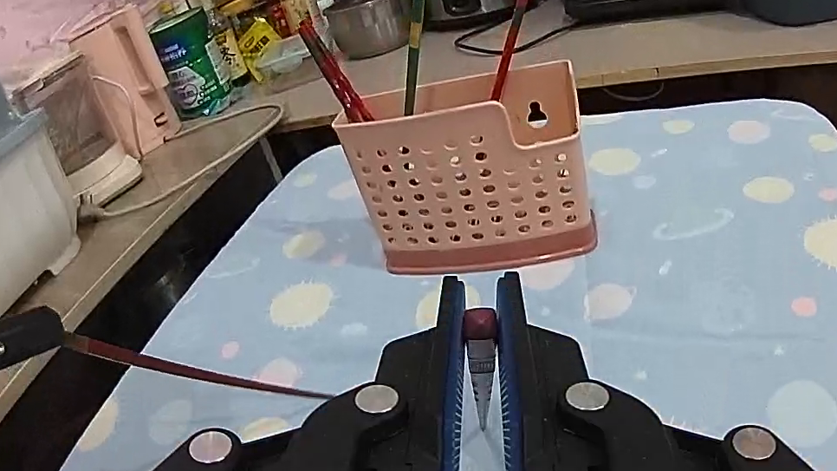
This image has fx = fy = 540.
Compared with the pink perforated basket at <469, 184>, the pink kettle sits to the left in the photo.
the on-screen vertical direction for getting the pink kettle to the pink perforated basket at <469, 184> is down
toward the pink kettle, the camera-relative depth direction for the pink perforated basket at <469, 184>: farther
